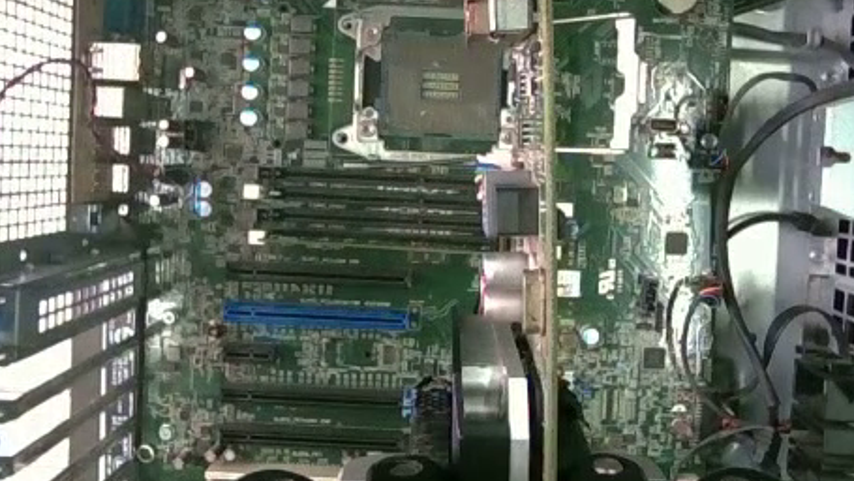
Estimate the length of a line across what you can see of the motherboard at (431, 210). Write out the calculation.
Physical size ≈ 29.7 cm
Opposite edges: (92, 202), (705, 217)
Size in the image = √((705 - 92)² + (217 - 202)²) = 613 px
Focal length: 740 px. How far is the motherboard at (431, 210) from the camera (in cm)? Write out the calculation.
Depth = focal length × physical size / size in the image = 740 × 29.7 / 613 = 35.9 cm
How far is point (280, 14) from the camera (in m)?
0.362
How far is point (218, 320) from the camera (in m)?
0.368
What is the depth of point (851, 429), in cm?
29.9
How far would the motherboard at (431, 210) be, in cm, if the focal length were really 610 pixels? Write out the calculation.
Depth = focal length × physical size / size in the image = 610 × 29.7 / 613 = 29.6 cm
